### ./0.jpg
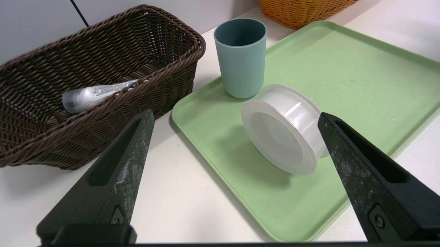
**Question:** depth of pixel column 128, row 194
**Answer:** Pixel column 128, row 194 sits 3.4 inches from the camera.

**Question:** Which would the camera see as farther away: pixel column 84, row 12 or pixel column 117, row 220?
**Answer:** Checking pixel column 84, row 12 against pixel column 117, row 220, the farther from the camera turns out to be pixel column 84, row 12.

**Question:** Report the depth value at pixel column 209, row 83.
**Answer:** Seen from the camera, pixel column 209, row 83 lies at a depth of 14.9 inches.

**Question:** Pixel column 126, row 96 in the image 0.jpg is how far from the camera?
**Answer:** Measured from the camera, pixel column 126, row 96 in the image 0.jpg is 10.2 inches away.

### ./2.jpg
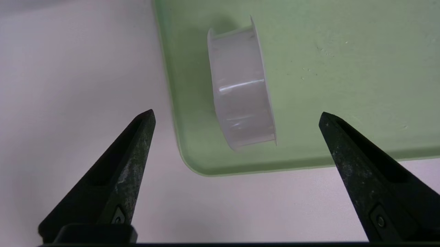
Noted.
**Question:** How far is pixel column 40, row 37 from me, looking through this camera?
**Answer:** Along the camera's viewing axis, pixel column 40, row 37 is 10.2 inches out.

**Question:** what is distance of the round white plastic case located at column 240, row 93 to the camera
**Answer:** From where the picture was taken, the round white plastic case located at column 240, row 93 is about 5.5 inches away.

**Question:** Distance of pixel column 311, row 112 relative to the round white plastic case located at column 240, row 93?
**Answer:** Measured point to point, the round white plastic case located at column 240, row 93 and pixel column 311, row 112 are 5.0 inches apart.

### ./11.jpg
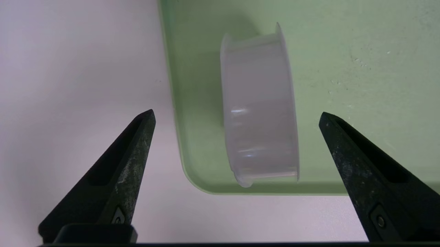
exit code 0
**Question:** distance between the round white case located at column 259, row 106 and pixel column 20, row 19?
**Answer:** Going straight from the round white case located at column 259, row 106 to pixel column 20, row 19 covers 10.7 inches.

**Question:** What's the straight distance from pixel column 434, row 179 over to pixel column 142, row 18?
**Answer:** The straight-line distance between pixel column 434, row 179 and pixel column 142, row 18 is 12.0 inches.

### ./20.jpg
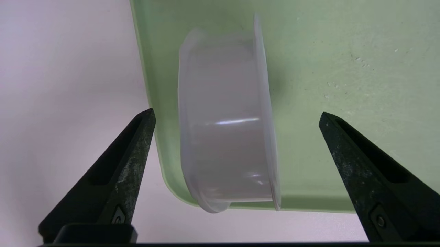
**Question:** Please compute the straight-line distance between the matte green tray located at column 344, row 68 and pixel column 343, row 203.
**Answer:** The distance separating the matte green tray located at column 344, row 68 and pixel column 343, row 203 is roughly 4.4 inches.

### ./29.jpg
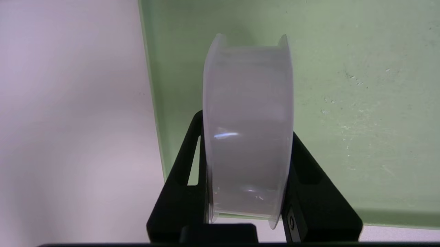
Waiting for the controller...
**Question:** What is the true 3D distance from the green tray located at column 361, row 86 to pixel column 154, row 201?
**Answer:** The segment joining the green tray located at column 361, row 86 and pixel column 154, row 201 has a length of 8.6 inches.

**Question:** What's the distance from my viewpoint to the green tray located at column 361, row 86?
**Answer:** The estimated depth of the green tray located at column 361, row 86 from the camera is 6.7 inches.

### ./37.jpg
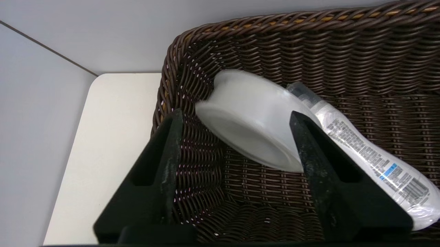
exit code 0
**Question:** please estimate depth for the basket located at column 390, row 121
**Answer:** The camera's distance to the basket located at column 390, row 121 comes out to 8.6 inches.

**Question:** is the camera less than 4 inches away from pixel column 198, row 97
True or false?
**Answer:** False.

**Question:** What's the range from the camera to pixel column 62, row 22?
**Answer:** The camera sees pixel column 62, row 22 at a depth of 9.4 inches.

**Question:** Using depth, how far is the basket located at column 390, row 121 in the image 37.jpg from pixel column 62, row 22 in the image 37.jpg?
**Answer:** Between the basket located at column 390, row 121 in the image 37.jpg and pixel column 62, row 22 in the image 37.jpg, the distance is 14.1 inches.

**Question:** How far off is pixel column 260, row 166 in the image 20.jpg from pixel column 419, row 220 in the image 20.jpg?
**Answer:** Pixel column 419, row 220 in the image 20.jpg and pixel column 260, row 166 in the image 20.jpg sit about 1.9 inches from each other.

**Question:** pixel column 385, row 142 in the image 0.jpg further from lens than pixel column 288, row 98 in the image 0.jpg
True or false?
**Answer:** True.

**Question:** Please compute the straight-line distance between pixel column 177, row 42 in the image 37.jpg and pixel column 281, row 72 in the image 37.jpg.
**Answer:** The direct distance between pixel column 177, row 42 in the image 37.jpg and pixel column 281, row 72 in the image 37.jpg works out to 4.1 inches.

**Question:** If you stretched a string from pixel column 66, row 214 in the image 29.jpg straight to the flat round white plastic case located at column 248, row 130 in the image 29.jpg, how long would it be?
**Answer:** The estimated distance from the flat round white plastic case located at column 248, row 130 in the image 29.jpg to pixel column 66, row 214 in the image 29.jpg is 10.4 inches.

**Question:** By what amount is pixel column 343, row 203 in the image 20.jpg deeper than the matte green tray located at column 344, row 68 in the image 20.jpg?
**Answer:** Seen from the camera, pixel column 343, row 203 in the image 20.jpg lies further off than the matte green tray located at column 344, row 68 in the image 20.jpg by about 1.1 inches.

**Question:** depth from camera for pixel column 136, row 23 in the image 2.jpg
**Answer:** Seen from the camera, pixel column 136, row 23 in the image 2.jpg lies at a depth of 9.5 inches.

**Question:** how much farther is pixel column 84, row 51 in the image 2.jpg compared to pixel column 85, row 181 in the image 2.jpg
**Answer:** With pixel column 85, row 181 in the image 2.jpg set to zero depth, pixel column 84, row 51 in the image 2.jpg sits at 7.1 inches.

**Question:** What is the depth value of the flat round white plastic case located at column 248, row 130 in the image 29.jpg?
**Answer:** The estimated depth of the flat round white plastic case located at column 248, row 130 in the image 29.jpg from the camera is 4.5 inches.

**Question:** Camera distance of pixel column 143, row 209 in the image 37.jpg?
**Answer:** Pixel column 143, row 209 in the image 37.jpg appears at a camera distance of 2.8 inches.

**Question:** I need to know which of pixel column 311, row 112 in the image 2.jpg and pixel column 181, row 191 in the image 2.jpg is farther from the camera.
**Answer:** From the camera's viewpoint, the farther of pixel column 311, row 112 in the image 2.jpg and pixel column 181, row 191 in the image 2.jpg is pixel column 181, row 191 in the image 2.jpg.

